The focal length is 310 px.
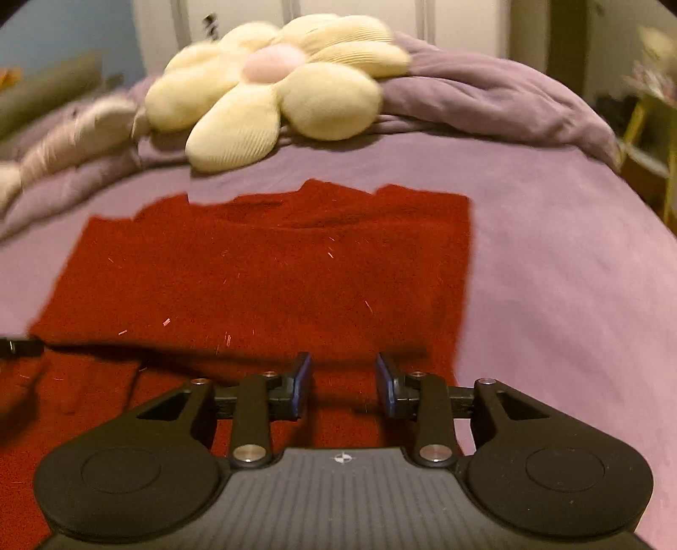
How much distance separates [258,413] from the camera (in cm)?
7.2

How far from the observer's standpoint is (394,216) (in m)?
0.259

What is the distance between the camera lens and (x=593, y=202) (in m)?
0.299

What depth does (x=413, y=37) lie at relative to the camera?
140.0 cm

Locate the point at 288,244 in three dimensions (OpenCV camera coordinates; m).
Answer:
(-0.043, -0.034, 0.249)

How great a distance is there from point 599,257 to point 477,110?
1.068 ft

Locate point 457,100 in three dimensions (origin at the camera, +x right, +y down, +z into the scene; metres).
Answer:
(0.190, -0.308, 0.431)

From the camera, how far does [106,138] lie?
0.478m

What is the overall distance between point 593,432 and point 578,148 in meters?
0.586

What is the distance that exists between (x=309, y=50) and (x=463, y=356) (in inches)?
25.94

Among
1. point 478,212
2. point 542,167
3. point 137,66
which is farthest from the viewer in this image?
point 137,66

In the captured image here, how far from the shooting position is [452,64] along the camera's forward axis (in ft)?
1.502

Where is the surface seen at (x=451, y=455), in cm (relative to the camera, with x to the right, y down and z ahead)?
(2.2, 3.4, 5.5)

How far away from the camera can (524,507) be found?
0.037 m

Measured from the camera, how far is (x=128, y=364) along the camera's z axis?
18.1 centimetres

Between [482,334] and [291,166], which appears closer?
[482,334]

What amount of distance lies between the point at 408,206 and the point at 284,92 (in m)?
0.366

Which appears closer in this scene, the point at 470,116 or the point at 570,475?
the point at 570,475

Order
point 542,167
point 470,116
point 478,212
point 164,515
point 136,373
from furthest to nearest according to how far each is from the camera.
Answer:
1. point 470,116
2. point 542,167
3. point 478,212
4. point 136,373
5. point 164,515

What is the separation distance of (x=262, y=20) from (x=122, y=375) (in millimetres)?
2143

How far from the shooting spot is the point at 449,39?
1362mm

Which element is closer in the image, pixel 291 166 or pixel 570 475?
pixel 570 475

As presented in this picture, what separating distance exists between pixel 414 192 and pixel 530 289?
133mm
